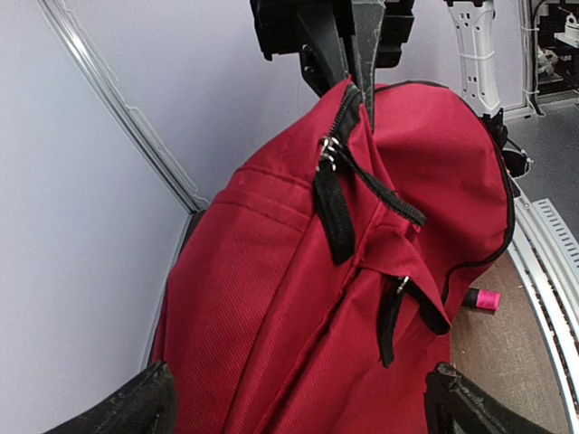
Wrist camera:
Compute the norm of the vector from the spot at pixel (338, 91) to the spot at pixel (170, 233).
(A) 75.3 cm (B) 136.2 cm
=> (A)
How far away from the viewer does the spot at pixel (170, 233) sit?
(A) 78.6 cm (B) 146.4 cm
=> (A)
50 cm — is the spot at pixel (456, 324) closer than that to the camera?
(A) Yes (B) No
=> (A)
Estimate how far from the lens the spot at pixel (498, 206) is.
(A) 43.3 cm (B) 26.2 cm
=> (B)
When you look at this photo, can you tell me which of the two, the spot at pixel (338, 91) or the spot at pixel (155, 328), is positioned farther away from the camera that took it?
(A) the spot at pixel (155, 328) (B) the spot at pixel (338, 91)
=> (A)
distance camera the spot at pixel (257, 83)
(A) 111.5 cm (B) 37.4 cm (C) 192.7 cm (D) 64.5 cm
=> (D)
